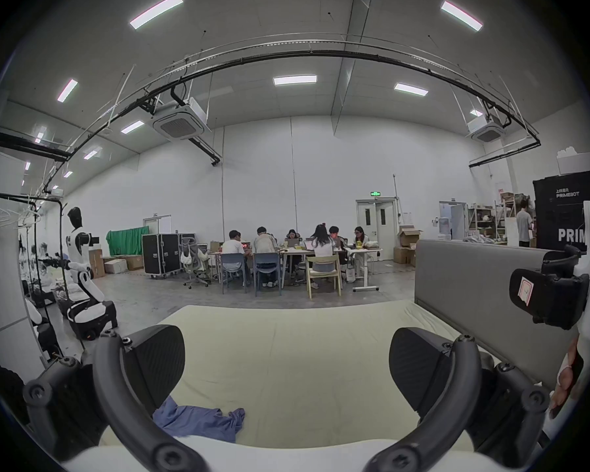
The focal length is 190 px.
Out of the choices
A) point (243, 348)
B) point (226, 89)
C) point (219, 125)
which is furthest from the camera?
point (219, 125)

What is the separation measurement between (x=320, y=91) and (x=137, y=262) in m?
9.04

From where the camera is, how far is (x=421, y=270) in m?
1.23

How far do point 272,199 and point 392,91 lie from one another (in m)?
5.63

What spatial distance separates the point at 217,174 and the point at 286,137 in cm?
285.1

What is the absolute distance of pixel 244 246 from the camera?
13.560 ft

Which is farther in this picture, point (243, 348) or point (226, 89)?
point (226, 89)

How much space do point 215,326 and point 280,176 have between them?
18.771ft

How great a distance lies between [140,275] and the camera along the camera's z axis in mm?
4709

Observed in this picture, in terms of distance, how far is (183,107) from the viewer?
7.636 feet

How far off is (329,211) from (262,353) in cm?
569.2

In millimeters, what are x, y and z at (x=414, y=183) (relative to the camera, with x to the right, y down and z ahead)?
(4635, -2049, 6124)

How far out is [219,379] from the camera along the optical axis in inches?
23.72

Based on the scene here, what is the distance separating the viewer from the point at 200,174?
6.26m

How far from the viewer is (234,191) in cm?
622.6

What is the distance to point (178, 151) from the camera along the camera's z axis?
6267 mm

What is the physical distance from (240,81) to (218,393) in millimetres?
6244

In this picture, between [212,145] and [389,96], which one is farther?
[212,145]

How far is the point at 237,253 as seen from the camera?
3463mm

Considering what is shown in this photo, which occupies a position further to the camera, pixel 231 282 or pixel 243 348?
pixel 231 282

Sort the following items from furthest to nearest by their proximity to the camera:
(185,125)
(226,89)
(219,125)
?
(219,125)
(226,89)
(185,125)

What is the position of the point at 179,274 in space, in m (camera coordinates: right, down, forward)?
(-3.693, 1.226, 5.131)

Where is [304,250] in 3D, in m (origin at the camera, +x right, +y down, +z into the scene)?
(0.195, 0.295, 3.668)
